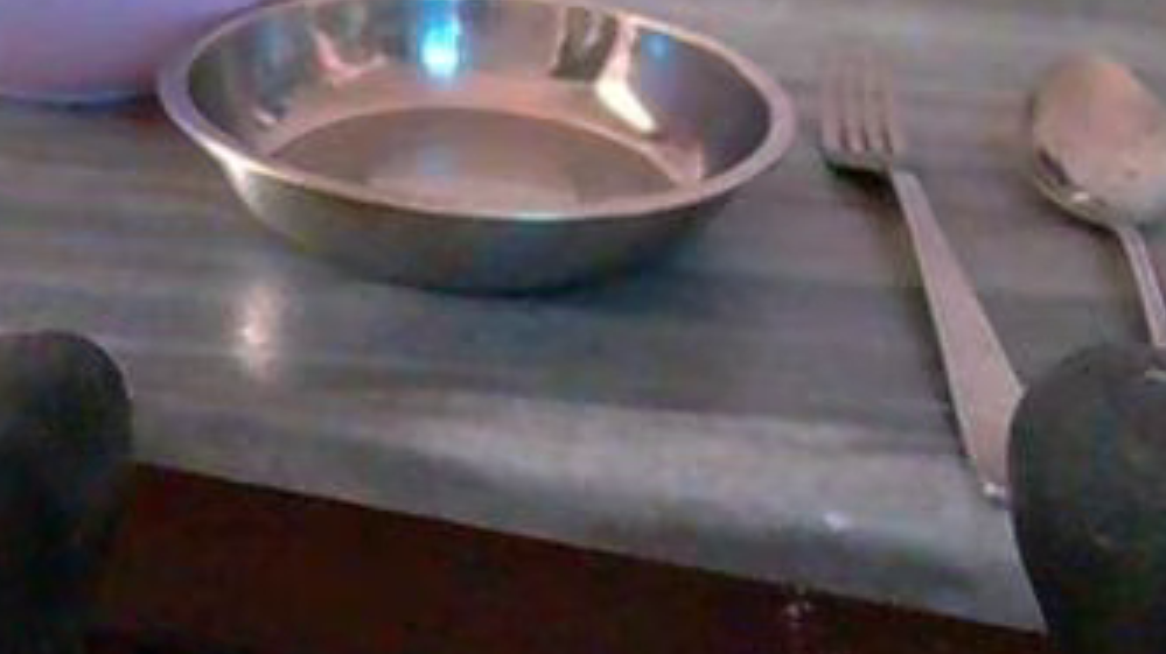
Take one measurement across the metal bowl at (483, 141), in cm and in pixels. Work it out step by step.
True span ≈ 12.7 cm
Edges: (197, 141), (789, 141)
Apparent span = 789 - 197 = 592 px
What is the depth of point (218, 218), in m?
0.318
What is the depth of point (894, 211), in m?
0.345
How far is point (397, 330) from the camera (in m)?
0.282
